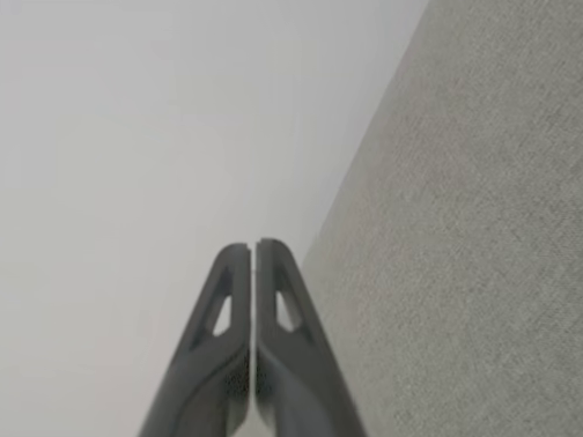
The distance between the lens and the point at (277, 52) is 55 centimetres.
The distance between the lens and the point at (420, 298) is 28 centimetres.
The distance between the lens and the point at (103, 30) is 51 centimetres.
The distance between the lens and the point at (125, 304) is 65 centimetres.
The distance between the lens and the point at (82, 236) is 59 centimetres.
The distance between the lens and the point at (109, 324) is 66 centimetres.
